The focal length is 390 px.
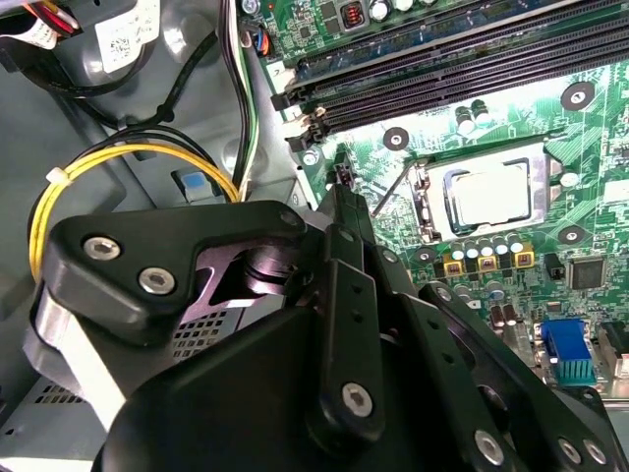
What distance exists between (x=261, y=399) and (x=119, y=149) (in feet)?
0.373

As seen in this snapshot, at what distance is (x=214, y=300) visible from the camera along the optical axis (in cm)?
10.2

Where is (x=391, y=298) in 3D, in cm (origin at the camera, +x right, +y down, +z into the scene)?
(2.1, 1.7, 10.5)

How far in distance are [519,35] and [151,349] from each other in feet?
0.545

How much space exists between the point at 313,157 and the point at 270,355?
13.8 centimetres

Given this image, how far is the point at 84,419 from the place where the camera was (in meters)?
0.129

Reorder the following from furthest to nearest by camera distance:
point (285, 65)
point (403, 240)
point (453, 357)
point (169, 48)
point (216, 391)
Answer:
1. point (403, 240)
2. point (169, 48)
3. point (285, 65)
4. point (453, 357)
5. point (216, 391)

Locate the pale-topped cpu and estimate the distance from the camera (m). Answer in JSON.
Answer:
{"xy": [491, 192], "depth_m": 0.186}

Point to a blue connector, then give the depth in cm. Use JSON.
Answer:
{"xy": [569, 350], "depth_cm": 22.4}

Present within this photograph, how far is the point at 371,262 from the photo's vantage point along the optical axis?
124 mm

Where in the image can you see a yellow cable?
[129,151]

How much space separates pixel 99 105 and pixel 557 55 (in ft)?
0.721

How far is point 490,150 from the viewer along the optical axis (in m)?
0.177

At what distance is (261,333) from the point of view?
7.7cm

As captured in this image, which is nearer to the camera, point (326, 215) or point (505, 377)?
point (505, 377)

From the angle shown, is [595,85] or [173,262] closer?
[173,262]

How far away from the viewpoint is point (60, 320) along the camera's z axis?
0.072 metres

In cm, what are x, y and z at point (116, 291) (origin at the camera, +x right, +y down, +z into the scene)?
(-3.4, 1.0, 6.7)

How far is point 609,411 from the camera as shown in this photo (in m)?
0.215

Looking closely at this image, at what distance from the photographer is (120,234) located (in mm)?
78
